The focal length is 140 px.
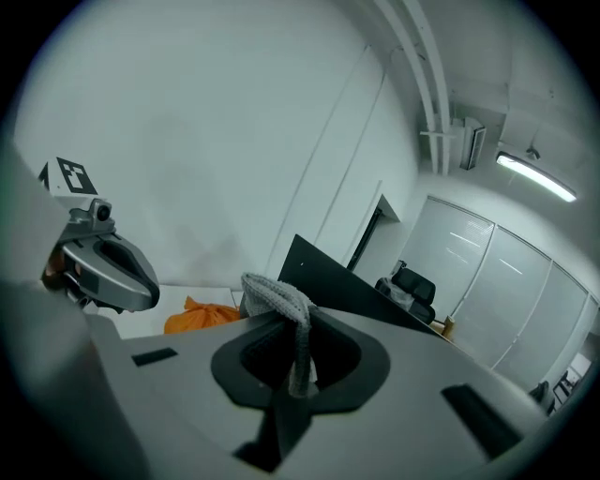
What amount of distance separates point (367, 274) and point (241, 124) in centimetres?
255.6

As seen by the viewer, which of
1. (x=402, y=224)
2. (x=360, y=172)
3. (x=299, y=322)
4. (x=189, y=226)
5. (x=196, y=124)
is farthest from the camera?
(x=402, y=224)

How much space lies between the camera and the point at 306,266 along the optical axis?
0.463 metres

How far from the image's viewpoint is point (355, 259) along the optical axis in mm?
2323

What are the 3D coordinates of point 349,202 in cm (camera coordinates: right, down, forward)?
(36.1, -29.2, 107.7)

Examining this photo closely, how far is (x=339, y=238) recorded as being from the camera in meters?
1.210

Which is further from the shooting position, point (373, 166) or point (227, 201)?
point (373, 166)

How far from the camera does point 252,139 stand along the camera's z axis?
1.730 ft

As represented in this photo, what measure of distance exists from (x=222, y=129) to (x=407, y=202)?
8.386 ft

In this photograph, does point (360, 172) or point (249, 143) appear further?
point (360, 172)

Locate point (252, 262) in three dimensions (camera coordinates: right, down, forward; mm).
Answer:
(-298, 141, 801)

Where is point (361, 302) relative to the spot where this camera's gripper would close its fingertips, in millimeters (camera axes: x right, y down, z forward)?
(151, 105, 217)

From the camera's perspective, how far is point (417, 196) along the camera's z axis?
75.36 inches

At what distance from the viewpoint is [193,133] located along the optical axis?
0.387 m

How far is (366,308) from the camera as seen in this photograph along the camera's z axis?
1.023 feet

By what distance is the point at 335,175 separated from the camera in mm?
881

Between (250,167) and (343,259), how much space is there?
1.169 metres

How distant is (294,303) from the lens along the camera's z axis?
0.085 m

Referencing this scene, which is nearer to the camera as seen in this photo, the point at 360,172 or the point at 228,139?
the point at 228,139

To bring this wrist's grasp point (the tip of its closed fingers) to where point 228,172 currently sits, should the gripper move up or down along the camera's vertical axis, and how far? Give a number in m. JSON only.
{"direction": "up", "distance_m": 0.339}

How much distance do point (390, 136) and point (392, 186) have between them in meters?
0.555

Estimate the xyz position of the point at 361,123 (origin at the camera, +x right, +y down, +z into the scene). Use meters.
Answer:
(0.414, -0.829, 0.812)

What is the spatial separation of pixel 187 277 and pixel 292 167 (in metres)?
0.785

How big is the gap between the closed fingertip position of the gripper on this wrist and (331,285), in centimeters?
30.7

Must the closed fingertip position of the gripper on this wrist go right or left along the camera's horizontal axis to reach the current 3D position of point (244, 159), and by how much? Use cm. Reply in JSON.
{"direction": "left", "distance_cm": 25.2}

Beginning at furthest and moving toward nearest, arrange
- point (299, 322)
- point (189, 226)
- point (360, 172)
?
point (360, 172) > point (189, 226) > point (299, 322)

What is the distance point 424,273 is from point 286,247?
215.3cm
